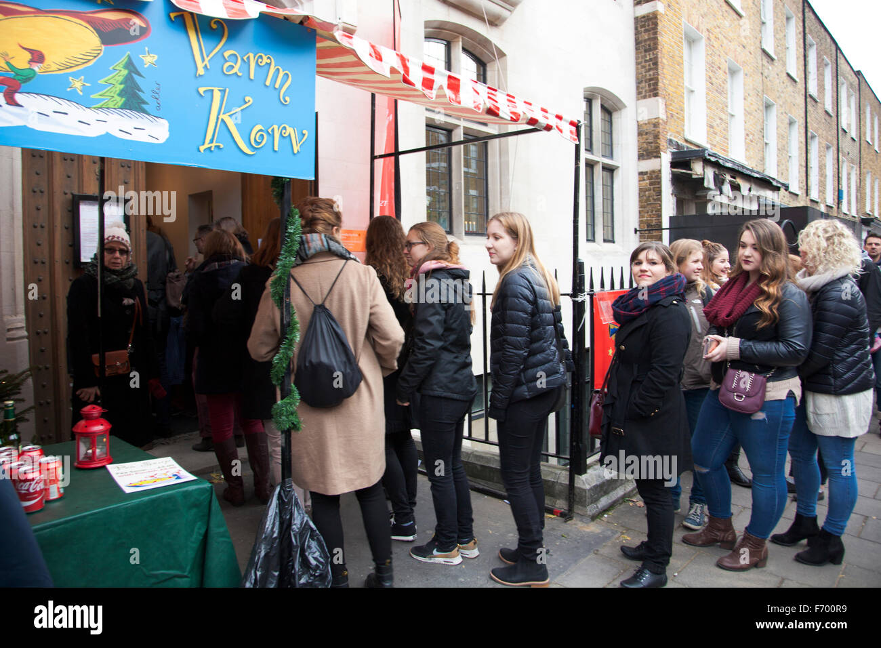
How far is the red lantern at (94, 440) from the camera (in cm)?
257.0
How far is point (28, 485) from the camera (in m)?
2.086
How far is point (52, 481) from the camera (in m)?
2.219
